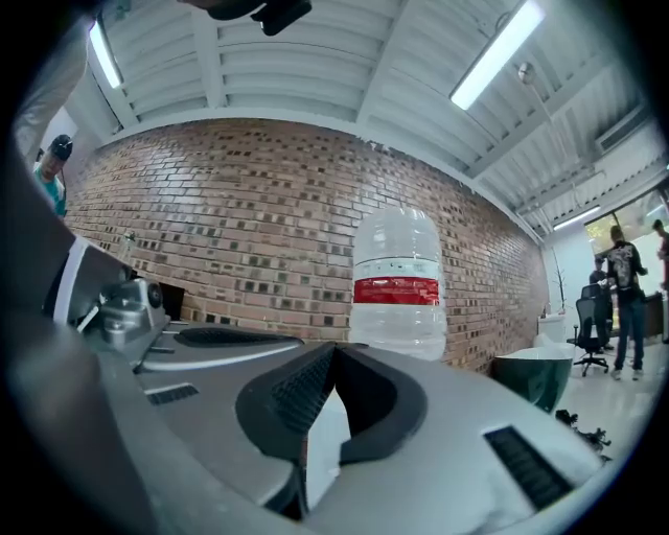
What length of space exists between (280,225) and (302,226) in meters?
0.112

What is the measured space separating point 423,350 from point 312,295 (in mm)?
535

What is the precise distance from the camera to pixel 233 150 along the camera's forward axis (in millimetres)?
821

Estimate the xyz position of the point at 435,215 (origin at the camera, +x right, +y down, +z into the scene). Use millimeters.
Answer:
(769, -371, 1066)

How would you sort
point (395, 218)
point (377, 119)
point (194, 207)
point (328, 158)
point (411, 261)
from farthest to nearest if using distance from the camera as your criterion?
point (377, 119), point (328, 158), point (194, 207), point (395, 218), point (411, 261)

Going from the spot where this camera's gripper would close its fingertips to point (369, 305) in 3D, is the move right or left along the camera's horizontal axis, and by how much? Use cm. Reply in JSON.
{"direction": "right", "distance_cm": 7.9}

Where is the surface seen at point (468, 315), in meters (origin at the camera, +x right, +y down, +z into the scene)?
(0.968, 0.370, 0.914)

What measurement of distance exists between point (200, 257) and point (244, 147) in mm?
791

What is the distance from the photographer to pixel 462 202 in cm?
124.9

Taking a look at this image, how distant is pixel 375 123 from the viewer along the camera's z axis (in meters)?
1.300

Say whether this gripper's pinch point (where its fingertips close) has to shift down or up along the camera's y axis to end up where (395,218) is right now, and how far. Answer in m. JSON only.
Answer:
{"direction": "up", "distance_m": 0.158}

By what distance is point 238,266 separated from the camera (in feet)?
2.193

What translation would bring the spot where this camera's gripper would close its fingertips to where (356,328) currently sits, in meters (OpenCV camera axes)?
(0.056, 0.091, 0.230)

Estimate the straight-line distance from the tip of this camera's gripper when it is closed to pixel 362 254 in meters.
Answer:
0.292

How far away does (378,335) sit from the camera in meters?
0.289

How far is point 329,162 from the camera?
3.139ft

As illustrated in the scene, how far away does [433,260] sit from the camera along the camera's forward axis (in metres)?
0.310

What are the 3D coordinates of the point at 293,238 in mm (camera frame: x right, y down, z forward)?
(-207, -126, 763)

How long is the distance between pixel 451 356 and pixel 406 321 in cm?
94.7

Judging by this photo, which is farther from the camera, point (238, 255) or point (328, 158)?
point (328, 158)

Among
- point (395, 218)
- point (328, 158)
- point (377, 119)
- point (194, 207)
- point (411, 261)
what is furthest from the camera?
point (377, 119)

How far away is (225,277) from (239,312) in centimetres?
17.8

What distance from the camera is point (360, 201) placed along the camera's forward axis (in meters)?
0.921

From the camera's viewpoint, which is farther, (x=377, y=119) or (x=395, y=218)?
(x=377, y=119)

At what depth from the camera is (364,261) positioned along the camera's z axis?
0.360 m

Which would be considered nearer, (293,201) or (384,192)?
(293,201)

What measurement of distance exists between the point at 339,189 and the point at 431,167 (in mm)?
1094
